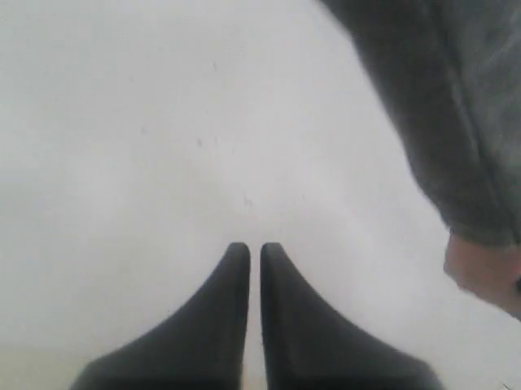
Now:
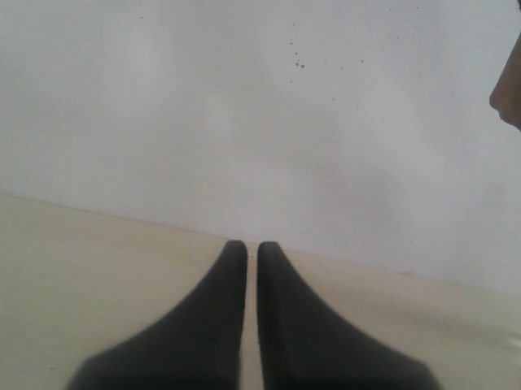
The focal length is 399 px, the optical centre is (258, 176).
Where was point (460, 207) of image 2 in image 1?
[399, 323]
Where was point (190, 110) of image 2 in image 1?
[141, 240]
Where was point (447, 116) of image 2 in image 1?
[376, 240]
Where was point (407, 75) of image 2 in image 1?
[338, 205]
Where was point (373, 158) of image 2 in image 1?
[315, 279]
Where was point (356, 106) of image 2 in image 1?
[295, 232]
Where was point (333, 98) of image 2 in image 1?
[274, 226]
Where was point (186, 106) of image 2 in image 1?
[136, 237]
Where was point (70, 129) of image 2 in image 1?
[18, 263]
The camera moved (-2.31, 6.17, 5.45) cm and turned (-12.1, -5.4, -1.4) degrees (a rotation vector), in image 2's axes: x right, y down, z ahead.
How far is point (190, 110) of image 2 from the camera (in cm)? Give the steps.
In image 1: (141, 240)
Lens distortion: small
Without the rotation = (141, 240) rotated by (12.1, 5.4, 1.4) degrees = (182, 152)
Disparity in y = 152 - 110 = 42 px
Pixels from centre = 152 - 176 = -24 px
Depth = (focal length * move down - pixels from centre * move ahead) / disparity = (399 * 6.17 - (-24) * 5.45) / 42 = (2461.83 - (-130.8)) / 42 = 2592.63 / 42 = 61.7 cm
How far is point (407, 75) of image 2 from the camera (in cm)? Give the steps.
In image 1: (338, 205)
Lens distortion: small
Without the rotation = (338, 205) rotated by (12.1, 5.4, 1.4) degrees = (379, 122)
Disparity in y = 122 - 75 = 47 px
Pixels from centre = 122 - 176 = -54 px
Depth = (focal length * move down - pixels from centre * move ahead) / disparity = (399 * 6.17 - (-54) * 5.45) / 47 = (2461.83 - (-294.3)) / 47 = 2756.13 / 47 = 58.6 cm
